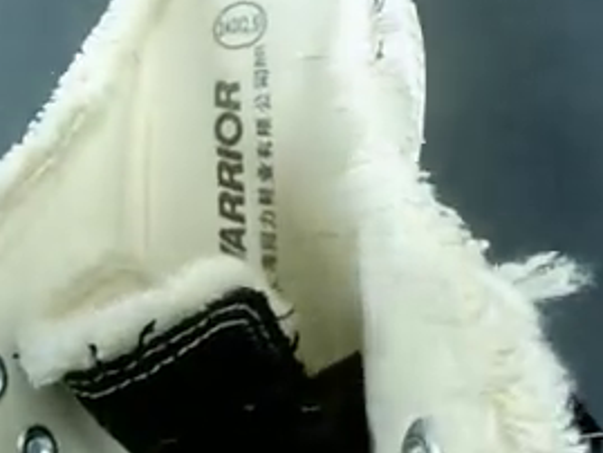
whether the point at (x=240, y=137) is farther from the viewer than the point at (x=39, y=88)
no

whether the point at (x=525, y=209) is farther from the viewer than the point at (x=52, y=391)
yes

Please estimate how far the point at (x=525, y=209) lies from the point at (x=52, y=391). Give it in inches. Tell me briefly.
Estimated: 4.8 in.

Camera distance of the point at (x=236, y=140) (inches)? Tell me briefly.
About 4.5 in.

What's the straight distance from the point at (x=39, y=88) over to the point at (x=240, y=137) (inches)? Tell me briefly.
Roughly 4.9 in.

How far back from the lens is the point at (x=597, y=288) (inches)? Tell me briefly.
About 4.4 in from the camera.

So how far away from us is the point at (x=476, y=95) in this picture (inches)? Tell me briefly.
4.8 in.

